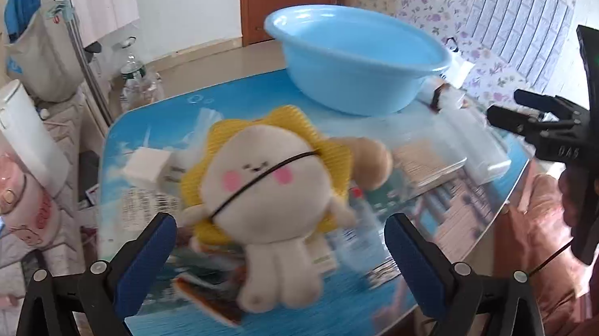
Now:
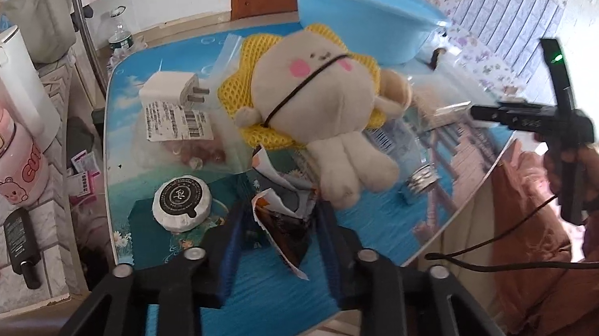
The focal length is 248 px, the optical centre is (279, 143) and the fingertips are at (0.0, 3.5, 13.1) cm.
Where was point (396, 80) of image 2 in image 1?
[372, 152]
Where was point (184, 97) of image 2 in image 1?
[161, 179]
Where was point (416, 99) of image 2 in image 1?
[403, 162]
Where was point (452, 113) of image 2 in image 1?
[441, 177]
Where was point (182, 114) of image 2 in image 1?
[155, 201]
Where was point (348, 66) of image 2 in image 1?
[287, 175]
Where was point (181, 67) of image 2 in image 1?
[168, 132]
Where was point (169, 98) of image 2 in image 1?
[146, 181]
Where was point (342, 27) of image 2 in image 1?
[329, 84]
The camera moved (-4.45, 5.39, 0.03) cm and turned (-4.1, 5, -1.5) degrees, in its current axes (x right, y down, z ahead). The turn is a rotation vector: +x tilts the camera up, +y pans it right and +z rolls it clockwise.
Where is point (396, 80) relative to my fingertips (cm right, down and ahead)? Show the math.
In image 1: (372, 152)
Lens distortion: too large to triangulate
Depth by eye ≈ 19.6 cm
Right of the camera ≈ 10.3 cm
Down from the camera ≈ -5.6 cm
Offset = (right, down, depth) - fingertips = (10.3, -5.6, 19.6) - (0.0, 3.5, 13.1) = (10.3, -9.1, 6.5) cm
Would the fingertips close on that exact spot? no
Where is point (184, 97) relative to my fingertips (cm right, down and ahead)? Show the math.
In image 1: (161, 179)
Lens distortion: too large to triangulate
Depth by eye ≈ 19.7 cm
Right of the camera ≈ -8.1 cm
Down from the camera ≈ -4.0 cm
Offset = (right, down, depth) - fingertips = (-8.1, -4.0, 19.7) - (0.0, 3.5, 13.1) = (-8.1, -7.5, 6.6) cm
Would the fingertips close on that exact spot? no
